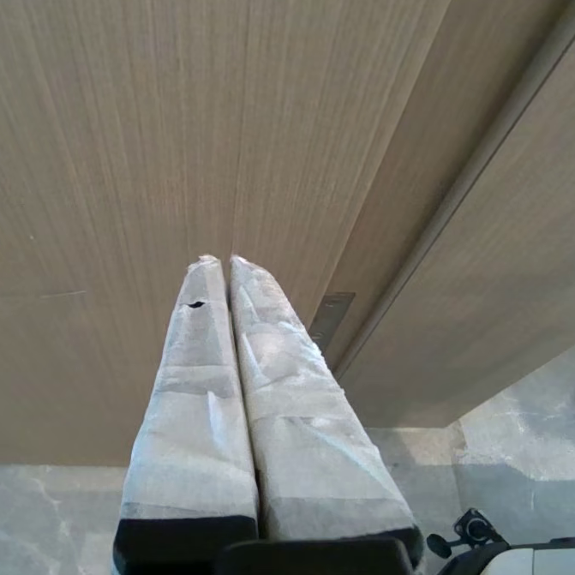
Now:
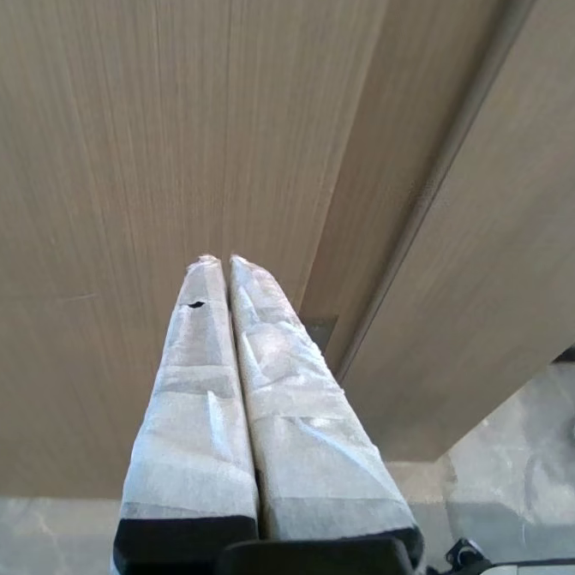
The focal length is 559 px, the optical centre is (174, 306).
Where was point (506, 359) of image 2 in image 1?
[535, 337]
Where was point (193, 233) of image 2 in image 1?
[198, 226]
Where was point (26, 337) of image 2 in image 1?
[10, 330]
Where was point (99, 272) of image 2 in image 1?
[89, 269]
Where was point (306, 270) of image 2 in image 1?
[329, 267]
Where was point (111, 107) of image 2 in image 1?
[94, 87]
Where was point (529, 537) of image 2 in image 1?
[538, 503]
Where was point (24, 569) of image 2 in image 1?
[25, 536]
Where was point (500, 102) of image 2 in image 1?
out of view
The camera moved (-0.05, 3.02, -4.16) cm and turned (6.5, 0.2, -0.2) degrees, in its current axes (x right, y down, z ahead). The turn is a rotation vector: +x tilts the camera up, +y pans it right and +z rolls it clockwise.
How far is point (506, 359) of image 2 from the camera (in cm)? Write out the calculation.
Same point in image 1: (535, 337)
Lens distortion: small
With the camera's turn undone = (535, 337) rotated by (-6.5, -0.2, 0.2) degrees = (537, 402)
Shift in y = 402 - 359 = 43 px
Pixels from centre = 402 - 306 = 96 px
Depth = (focal length × move down - pixels from centre × move ahead) / shift = (559 × 3.02 - 96 × (-4.16)) / 43 = (1688.18 - (-399.36)) / 43 = 2087.54 / 43 = 48.5 cm
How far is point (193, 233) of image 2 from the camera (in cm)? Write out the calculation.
Same point in image 1: (198, 226)
Lens distortion: small
With the camera's turn undone = (198, 226) rotated by (-6.5, -0.2, 0.2) degrees = (196, 290)
Shift in y = 290 - 233 = 57 px
Pixels from centre = 290 - 306 = -16 px
Depth = (focal length × move down - pixels from centre × move ahead) / shift = (559 × 3.02 - (-16) × (-4.16)) / 57 = (1688.18 - 66.56) / 57 = 1621.62 / 57 = 28.4 cm
